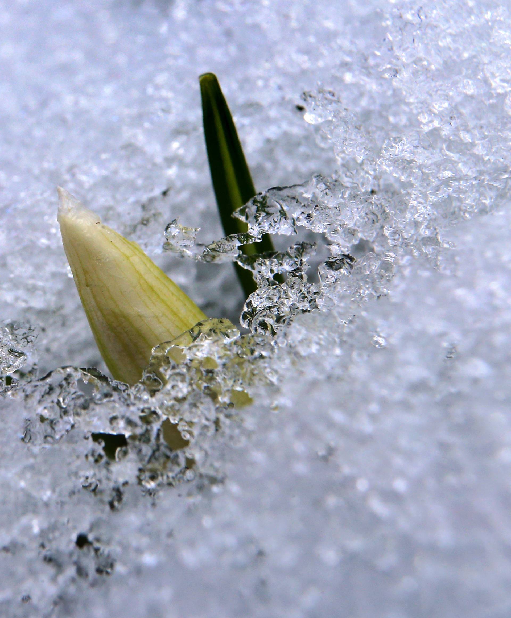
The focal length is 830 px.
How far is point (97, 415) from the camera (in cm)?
8.7
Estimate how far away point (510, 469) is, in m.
0.07
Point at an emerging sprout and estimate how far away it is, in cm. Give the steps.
Pixel: (229, 171)
Endpoints: (206, 73), (254, 290)
Size in pixels = sqrt((254 - 206)^2 + (290 - 73)^2) = 222 px
Actual size: about 2.7 cm
Distance from the camera = focal length * actual size / size in pixels = 830 * 2.7 / 222 = 10.1 cm
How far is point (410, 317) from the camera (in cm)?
8.5
